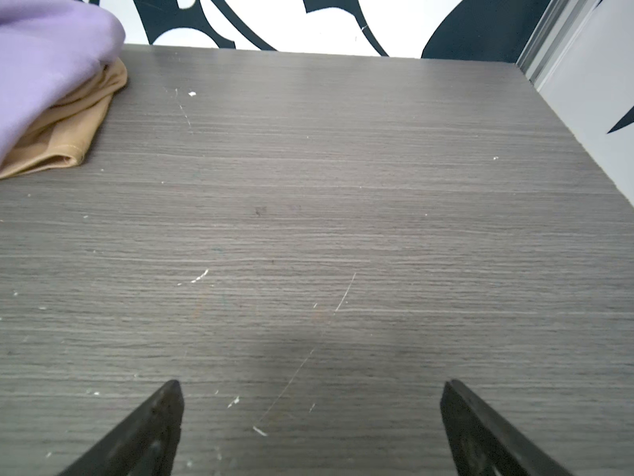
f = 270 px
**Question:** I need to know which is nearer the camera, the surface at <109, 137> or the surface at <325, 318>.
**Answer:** The surface at <325, 318>

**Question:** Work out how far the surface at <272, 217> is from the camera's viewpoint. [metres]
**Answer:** About 0.199 meters

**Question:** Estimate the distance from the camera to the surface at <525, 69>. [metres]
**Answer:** About 0.383 meters

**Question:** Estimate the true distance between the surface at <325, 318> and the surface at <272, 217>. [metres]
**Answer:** About 0.082 meters

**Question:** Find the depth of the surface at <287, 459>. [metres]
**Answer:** About 0.120 meters

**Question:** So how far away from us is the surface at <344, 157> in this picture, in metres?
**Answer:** About 0.243 meters

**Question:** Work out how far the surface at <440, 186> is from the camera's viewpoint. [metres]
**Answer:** About 0.228 meters

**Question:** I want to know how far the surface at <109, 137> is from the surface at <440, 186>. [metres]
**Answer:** About 0.298 meters

